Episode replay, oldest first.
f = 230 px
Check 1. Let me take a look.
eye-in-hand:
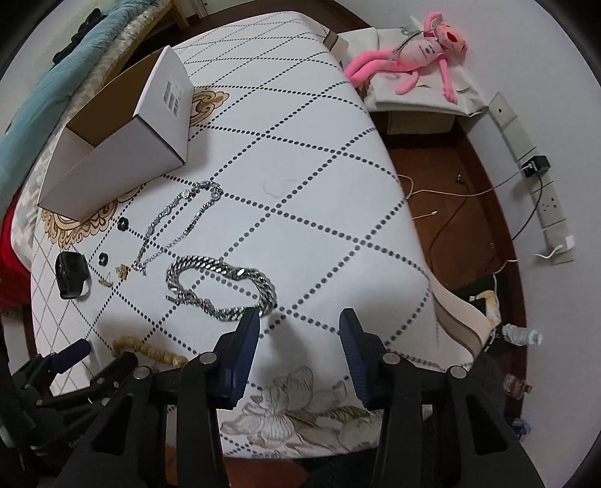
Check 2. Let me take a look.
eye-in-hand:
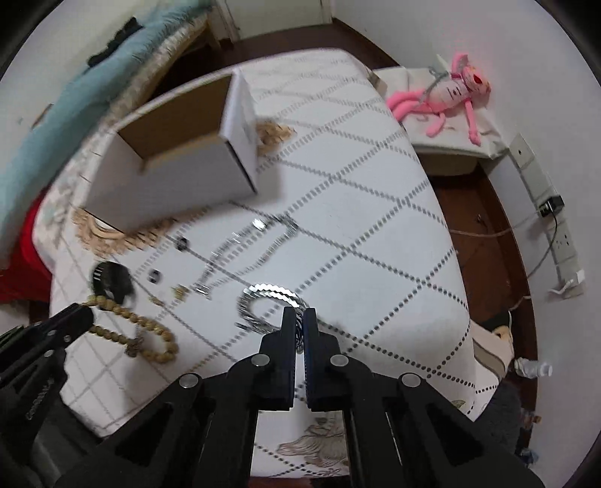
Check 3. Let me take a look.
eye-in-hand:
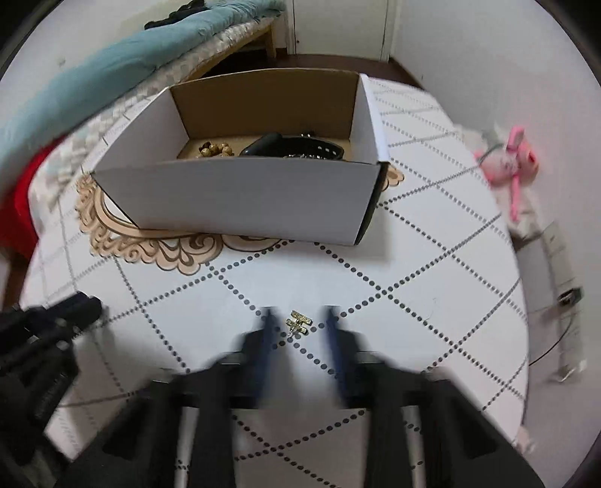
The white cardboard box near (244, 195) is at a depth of 0.114 m.
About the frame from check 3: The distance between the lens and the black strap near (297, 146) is 0.165 m.
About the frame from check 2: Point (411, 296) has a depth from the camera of 0.153 m.
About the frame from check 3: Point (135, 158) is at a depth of 0.137 m.
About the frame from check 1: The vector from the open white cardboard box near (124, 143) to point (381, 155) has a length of 0.192 m.
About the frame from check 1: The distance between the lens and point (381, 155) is 0.152 m.
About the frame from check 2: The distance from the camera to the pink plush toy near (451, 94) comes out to 0.441 m.
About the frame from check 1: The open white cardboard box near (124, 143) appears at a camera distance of 0.119 m.
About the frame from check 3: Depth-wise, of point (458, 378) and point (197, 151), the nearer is point (458, 378).
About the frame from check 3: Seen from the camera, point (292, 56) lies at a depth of 1.473 m.
